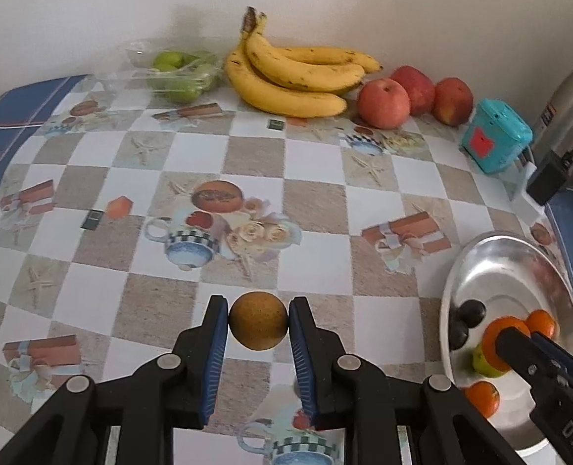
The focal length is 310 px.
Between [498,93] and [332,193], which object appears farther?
[498,93]

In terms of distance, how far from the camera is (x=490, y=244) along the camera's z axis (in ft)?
0.893

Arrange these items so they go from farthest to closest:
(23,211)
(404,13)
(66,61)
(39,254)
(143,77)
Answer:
(66,61) → (404,13) → (143,77) → (23,211) → (39,254)

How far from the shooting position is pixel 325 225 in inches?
11.66

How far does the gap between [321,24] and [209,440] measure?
538mm

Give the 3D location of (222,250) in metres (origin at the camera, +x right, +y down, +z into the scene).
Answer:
(-0.057, 0.016, 0.270)

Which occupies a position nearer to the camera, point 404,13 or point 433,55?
point 404,13

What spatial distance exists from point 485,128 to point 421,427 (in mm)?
423

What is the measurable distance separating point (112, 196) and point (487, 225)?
1.450ft

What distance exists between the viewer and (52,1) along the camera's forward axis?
1.003 feet

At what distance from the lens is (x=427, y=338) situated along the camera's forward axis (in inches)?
9.56

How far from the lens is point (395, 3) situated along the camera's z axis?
0.354 meters

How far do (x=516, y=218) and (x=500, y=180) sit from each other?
68 mm

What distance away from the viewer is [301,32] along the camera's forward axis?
0.409 meters

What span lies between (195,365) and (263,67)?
370 millimetres

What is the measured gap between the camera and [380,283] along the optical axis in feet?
0.880

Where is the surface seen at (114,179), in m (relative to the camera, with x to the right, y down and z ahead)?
(-0.192, -0.060, 0.298)

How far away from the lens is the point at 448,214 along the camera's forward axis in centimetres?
32.1

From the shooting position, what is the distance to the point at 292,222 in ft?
0.964

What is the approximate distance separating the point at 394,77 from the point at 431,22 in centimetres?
13.3

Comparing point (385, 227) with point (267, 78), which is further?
point (267, 78)

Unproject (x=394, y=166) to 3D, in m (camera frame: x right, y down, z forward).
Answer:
(0.133, -0.079, 0.351)

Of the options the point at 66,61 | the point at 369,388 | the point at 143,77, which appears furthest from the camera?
the point at 66,61
